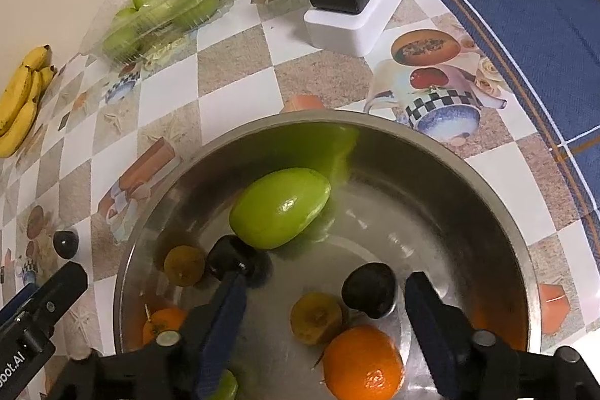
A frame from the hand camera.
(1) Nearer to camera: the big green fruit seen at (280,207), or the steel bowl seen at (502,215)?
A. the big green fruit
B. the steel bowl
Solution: B
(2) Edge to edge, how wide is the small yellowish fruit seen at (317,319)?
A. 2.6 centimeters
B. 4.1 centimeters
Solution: A
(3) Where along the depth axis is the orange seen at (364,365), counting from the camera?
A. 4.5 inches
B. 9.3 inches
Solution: A
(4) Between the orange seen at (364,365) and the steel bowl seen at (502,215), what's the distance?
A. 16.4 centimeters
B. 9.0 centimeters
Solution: B
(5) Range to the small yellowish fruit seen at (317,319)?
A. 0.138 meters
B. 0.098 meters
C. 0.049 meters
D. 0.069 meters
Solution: A
